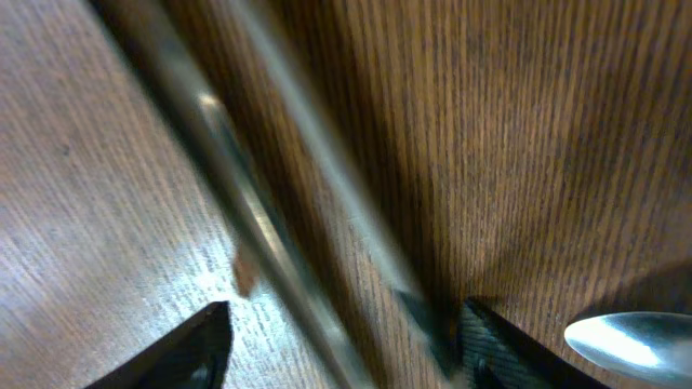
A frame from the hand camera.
Comparing the surface at [322, 353] and the surface at [372, 241], the more distant object is the surface at [322, 353].
The scene depth at the surface at [28, 53] is seven centimetres.
Comparing the surface at [381, 19] and the surface at [309, 283], the more distant object is the surface at [309, 283].
The 3D distance between the surface at [381, 19] and the surface at [28, 53] comes to eight centimetres.
The distance from the camera to the surface at [119, 191] is nine centimetres.
